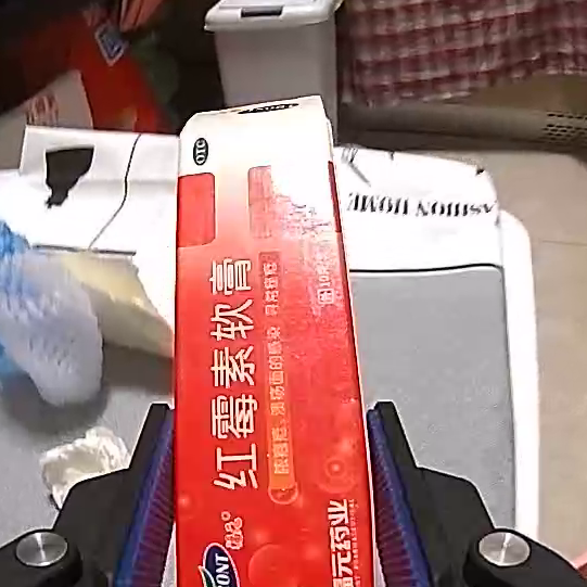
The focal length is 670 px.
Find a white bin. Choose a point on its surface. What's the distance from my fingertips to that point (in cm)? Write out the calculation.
Where the fingertips would meet: pixel (275, 448), depth ≈ 12.9 cm
White bin: pixel (273, 30), depth ≈ 98.2 cm
Forward = object depth − fingertip depth = 98.2 − 12.9 = 85.3 cm
Right of the fingertips ≈ 0.4 cm
Down from the fingertips ≈ -39.6 cm
Total distance = √(forward² + right² + down²) = √(85.3² + 0.4² + (-39.6)²) = 94.0 cm
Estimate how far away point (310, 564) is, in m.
0.100
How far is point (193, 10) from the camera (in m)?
1.164
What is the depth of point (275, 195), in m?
0.136
